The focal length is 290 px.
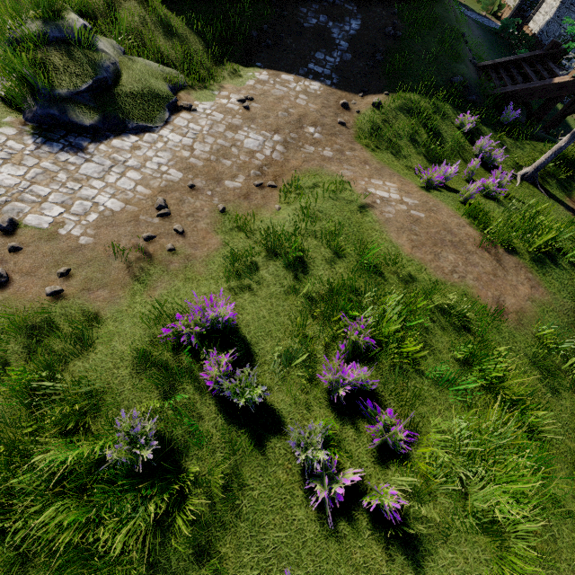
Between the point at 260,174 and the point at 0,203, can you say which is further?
the point at 260,174

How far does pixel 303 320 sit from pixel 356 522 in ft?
8.68

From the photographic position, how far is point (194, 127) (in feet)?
25.6

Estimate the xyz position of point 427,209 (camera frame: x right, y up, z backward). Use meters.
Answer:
(3.49, 1.94, -7.18)

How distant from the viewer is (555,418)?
460cm

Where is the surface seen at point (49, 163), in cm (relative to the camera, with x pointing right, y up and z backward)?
(-500, 260, -605)

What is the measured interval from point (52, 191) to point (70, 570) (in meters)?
6.05

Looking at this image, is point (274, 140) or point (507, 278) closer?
point (507, 278)

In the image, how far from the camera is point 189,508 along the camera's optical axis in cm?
332

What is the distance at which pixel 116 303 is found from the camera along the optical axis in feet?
15.8

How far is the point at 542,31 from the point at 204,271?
35881 mm

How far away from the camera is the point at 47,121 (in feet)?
21.2

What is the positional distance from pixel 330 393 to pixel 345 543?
5.44 ft

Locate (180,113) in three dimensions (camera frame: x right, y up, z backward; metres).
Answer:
(-2.98, 4.82, -7.97)

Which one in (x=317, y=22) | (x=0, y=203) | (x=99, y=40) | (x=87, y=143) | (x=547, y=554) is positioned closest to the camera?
(x=547, y=554)

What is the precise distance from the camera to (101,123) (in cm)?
682

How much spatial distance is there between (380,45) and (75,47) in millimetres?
9946

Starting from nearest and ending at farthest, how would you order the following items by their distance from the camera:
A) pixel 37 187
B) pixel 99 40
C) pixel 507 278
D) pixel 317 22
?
1. pixel 37 187
2. pixel 507 278
3. pixel 99 40
4. pixel 317 22

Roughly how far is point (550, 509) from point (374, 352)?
2657 millimetres

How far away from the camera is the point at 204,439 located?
3766mm

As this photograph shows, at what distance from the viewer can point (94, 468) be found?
11.4ft

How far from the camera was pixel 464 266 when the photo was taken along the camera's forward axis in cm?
607
